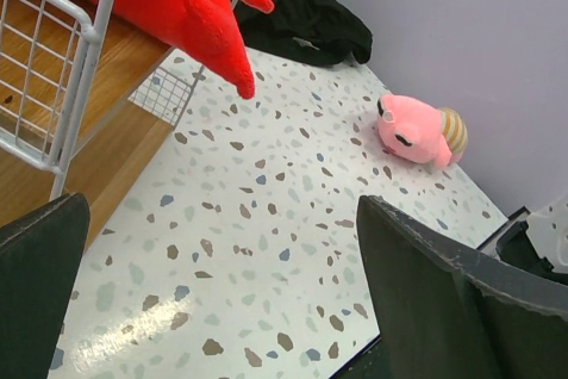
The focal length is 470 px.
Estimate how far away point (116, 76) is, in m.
0.228
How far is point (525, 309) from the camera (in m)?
0.062
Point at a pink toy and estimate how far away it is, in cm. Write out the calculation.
Location: (420, 132)
Edges: (411, 160), (428, 105)
Size in the image = √((428 − 411)² + (160 − 105)²) = 58 px
Actual size ≈ 8.9 cm
Depth = focal length × actual size ÷ size in the image = 470 × 8.9 ÷ 58 = 72.1 cm
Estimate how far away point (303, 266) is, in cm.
52.4
